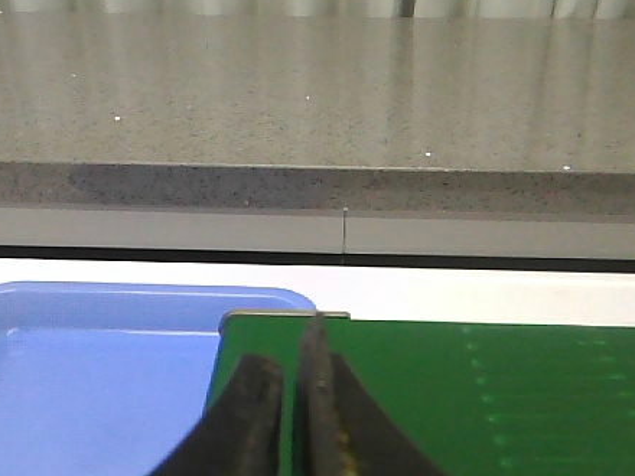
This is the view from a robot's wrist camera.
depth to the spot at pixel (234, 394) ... 10 cm
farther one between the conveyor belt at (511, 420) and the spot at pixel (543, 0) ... The spot at pixel (543, 0)
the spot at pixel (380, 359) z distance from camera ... 40 cm
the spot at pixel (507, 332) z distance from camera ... 43 cm
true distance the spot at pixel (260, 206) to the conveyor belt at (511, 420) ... 31 cm
